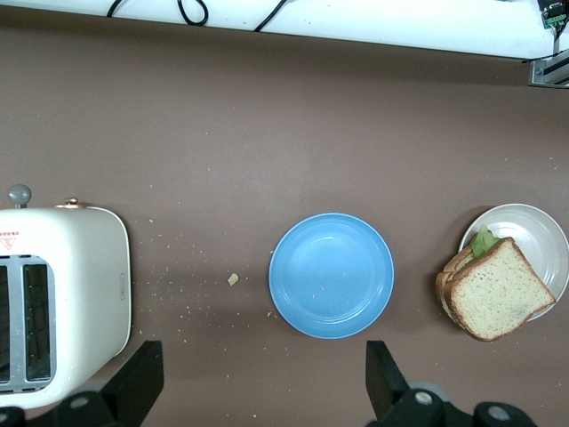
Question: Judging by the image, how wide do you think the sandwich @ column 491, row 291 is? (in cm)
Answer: Close to 14.3 centimeters.

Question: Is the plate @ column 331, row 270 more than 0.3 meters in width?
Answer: Nope.

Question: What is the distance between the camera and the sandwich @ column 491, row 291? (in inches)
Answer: It's roughly 19.7 inches from the lens.

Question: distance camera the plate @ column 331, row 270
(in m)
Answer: Estimated at 0.553 meters.

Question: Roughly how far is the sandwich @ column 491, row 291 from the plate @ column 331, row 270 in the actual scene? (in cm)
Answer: Best guess: 23.5 centimeters.

